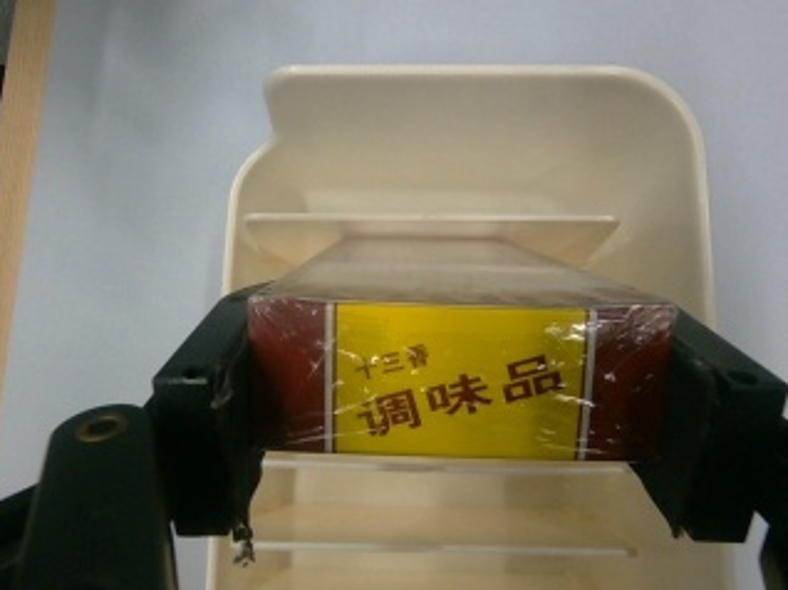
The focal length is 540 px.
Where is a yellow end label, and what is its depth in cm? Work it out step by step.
Position in the image: (457, 378)
Opposite edges: (334, 378), (584, 384)
Size in the image = √((584 − 334)² + (384 − 378)²) = 250 px
True size ≈ 3.1 cm
Distance from the camera = focal length × true size / size in the image = 540 × 3.1 / 250 = 6.7 cm
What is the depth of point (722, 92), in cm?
24.8
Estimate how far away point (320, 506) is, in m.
0.228
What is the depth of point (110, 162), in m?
0.249
